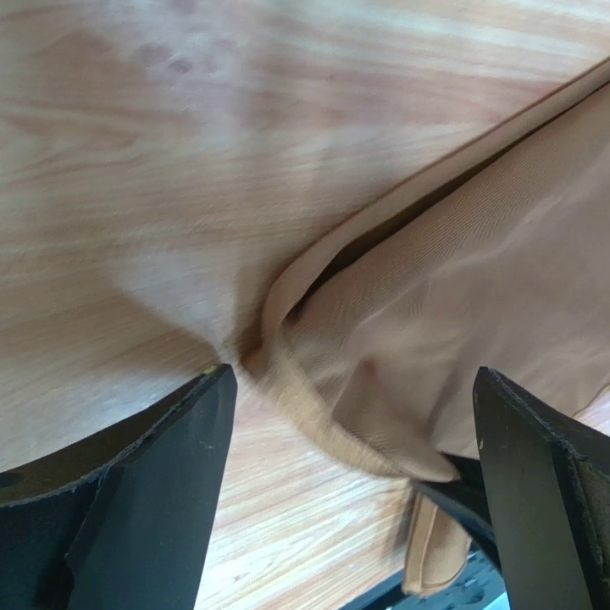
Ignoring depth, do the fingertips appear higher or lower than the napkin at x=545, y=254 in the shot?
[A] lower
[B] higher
A
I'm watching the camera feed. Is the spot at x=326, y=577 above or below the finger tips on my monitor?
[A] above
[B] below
B
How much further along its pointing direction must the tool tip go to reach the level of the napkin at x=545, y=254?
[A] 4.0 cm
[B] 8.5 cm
B
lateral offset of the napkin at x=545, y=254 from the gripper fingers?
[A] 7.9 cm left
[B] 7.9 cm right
B
